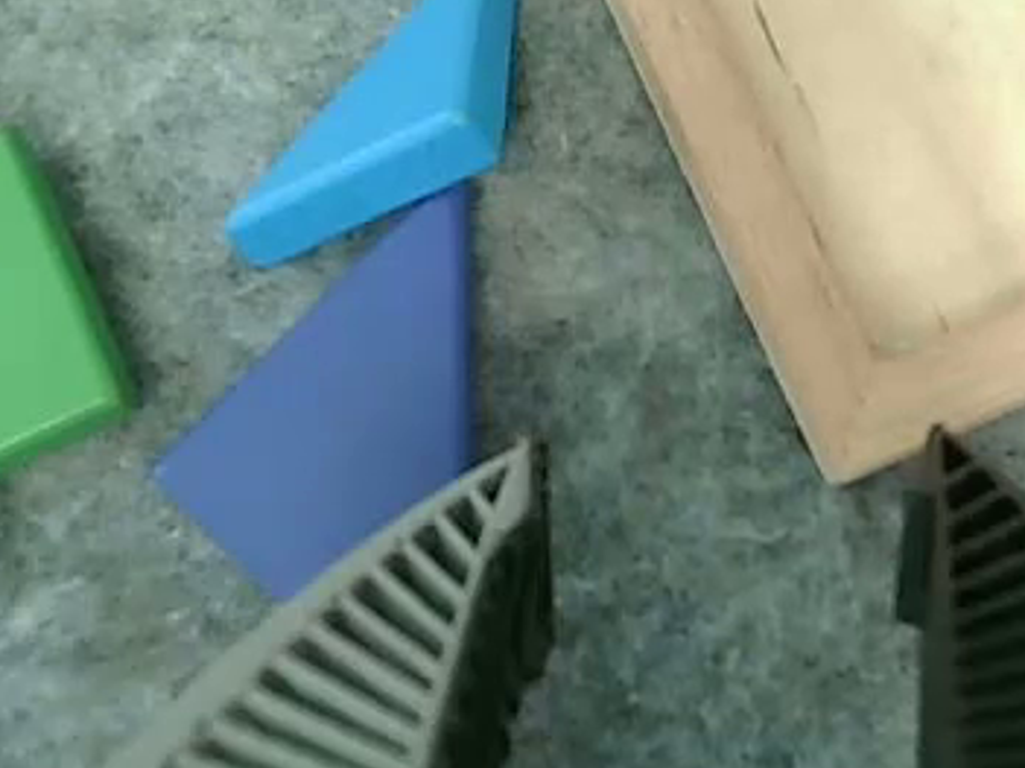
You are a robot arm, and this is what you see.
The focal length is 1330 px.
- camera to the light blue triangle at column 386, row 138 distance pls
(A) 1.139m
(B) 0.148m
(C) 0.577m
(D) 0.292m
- (B) 0.148m
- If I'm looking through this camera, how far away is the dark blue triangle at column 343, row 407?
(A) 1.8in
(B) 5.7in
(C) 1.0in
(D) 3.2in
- (B) 5.7in
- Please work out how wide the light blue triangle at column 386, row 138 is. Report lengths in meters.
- 0.018m
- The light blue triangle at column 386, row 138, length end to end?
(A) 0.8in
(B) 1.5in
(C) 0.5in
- (B) 1.5in
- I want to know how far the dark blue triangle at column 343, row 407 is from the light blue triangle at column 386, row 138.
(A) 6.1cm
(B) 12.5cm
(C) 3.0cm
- (C) 3.0cm
